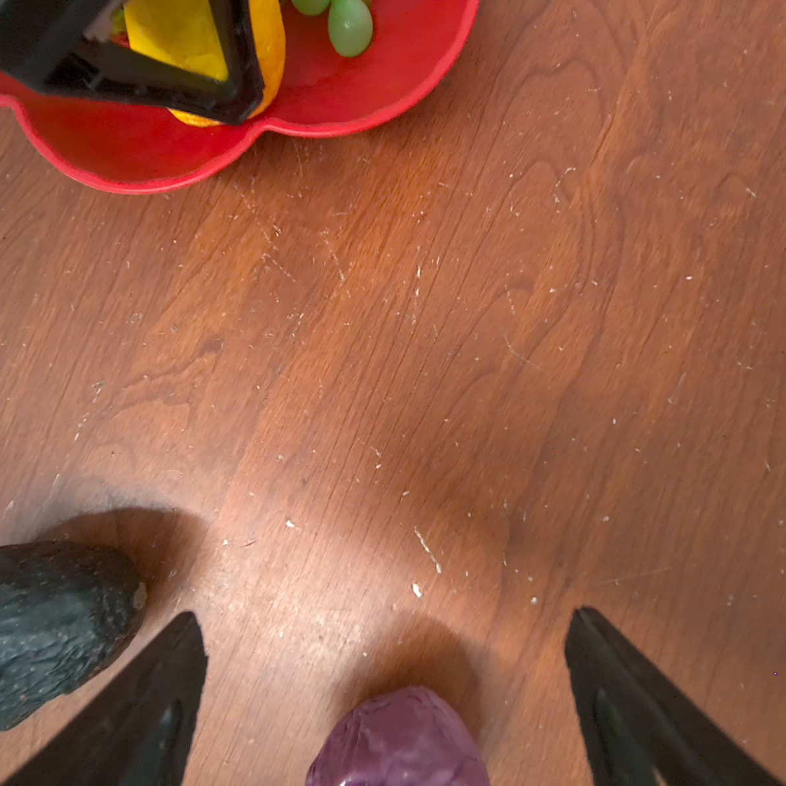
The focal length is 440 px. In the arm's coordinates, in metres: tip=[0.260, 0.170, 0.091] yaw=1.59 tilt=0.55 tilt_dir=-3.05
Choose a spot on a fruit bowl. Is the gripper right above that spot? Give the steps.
Fruit bowl: at (124, 149)
Where the gripper would land: (392, 533)
Gap right in the picture: about -0.093 m
Gap up in the picture: about 0.135 m
Picture right, in the arm's axes = (cos(yaw), sin(yaw)) = (cos(1.59), sin(1.59)) = (-0.019, 1.000)
Picture up, in the arm's axes = (-sin(yaw), cos(yaw)) = (-1.000, -0.019)
Move = gap right * picture right + gap up * picture up = -0.093 * (-0.019, 1.000) + 0.135 * (-1.000, -0.019) = (-0.133, -0.096) m
Target = tip + move = (0.260, 0.170) + (-0.133, -0.096) = (0.127, 0.074) m
Length of the move = sqrt((-0.133)^2 + (-0.096)^2) = 0.164 m
Lined up (within 0.02 m)? 0.164 >= 0.02, so no
